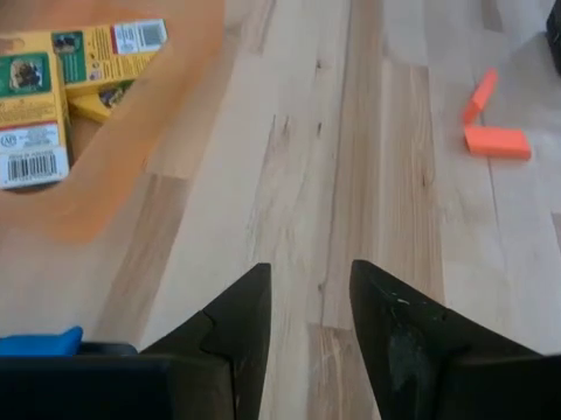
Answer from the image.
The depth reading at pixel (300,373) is 20.8 centimetres.
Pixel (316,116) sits 31.1 centimetres from the camera.
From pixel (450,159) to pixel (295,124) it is 12.7 centimetres.
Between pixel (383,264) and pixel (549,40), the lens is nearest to pixel (383,264).
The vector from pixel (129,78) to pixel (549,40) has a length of 41.4 centimetres.
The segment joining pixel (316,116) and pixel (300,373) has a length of 19.8 centimetres.
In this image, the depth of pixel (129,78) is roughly 28.5 centimetres.
